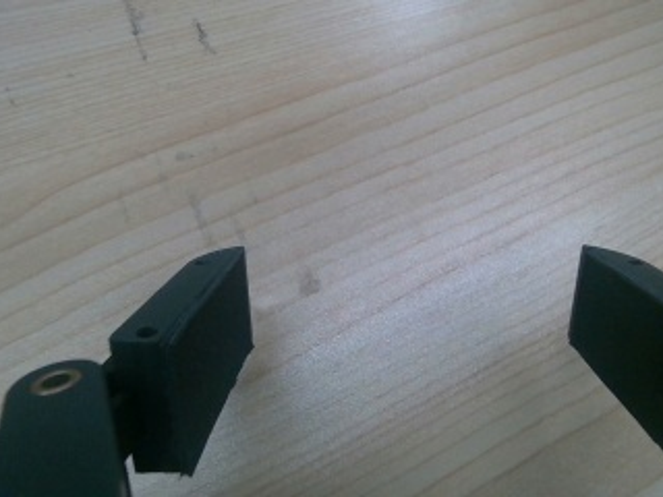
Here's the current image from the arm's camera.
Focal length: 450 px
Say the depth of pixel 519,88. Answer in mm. 155 mm.
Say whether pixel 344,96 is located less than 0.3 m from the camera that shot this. Yes.
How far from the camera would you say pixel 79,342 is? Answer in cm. 12.2 cm.
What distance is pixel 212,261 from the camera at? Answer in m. 0.091 m.
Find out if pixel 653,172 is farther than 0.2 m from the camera No.
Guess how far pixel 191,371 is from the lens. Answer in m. 0.072 m.
